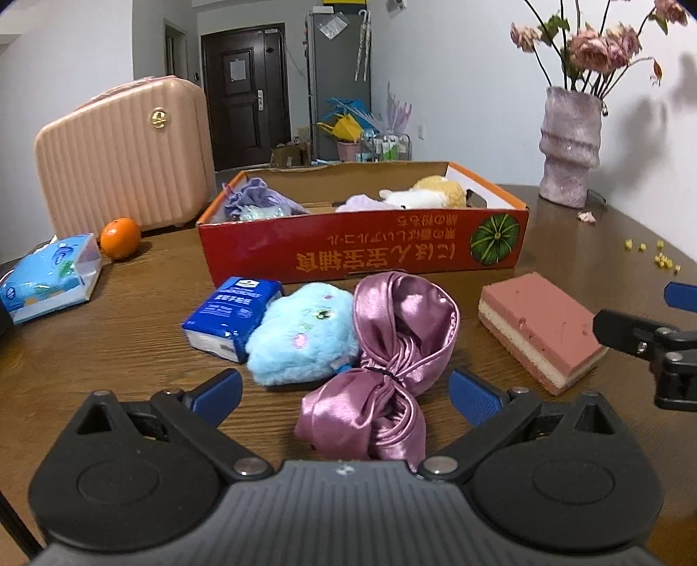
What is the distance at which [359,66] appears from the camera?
2418 mm

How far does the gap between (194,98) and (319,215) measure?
324 millimetres

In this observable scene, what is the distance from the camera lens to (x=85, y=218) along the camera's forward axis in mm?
390

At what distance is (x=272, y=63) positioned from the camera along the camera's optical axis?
11.796 feet

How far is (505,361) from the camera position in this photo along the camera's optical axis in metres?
0.217

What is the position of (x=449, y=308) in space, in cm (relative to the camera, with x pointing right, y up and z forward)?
(6.0, -1.0, 18.5)

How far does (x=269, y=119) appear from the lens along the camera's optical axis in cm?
406.0

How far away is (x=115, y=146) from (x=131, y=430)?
1.540 feet

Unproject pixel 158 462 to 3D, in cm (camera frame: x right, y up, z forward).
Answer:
(-4.0, -3.6, 5.4)

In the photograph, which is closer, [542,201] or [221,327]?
[221,327]

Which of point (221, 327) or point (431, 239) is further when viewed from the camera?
point (431, 239)

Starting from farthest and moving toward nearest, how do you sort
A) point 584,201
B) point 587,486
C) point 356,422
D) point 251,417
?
point 584,201 > point 251,417 > point 356,422 > point 587,486

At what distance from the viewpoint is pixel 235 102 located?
380.3 cm

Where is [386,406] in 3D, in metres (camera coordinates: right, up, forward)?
(0.019, -0.056, 0.152)

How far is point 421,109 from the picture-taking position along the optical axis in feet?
5.416

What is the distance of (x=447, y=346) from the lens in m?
0.175

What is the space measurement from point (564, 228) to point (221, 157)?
15.499ft

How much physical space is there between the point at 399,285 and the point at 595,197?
68.4 cm

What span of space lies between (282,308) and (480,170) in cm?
126.8

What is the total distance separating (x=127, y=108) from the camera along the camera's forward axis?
0.326 meters

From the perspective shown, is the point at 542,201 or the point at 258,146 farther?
the point at 258,146

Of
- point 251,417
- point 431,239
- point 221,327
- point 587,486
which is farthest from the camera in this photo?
point 431,239

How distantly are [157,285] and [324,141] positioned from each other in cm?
279.1
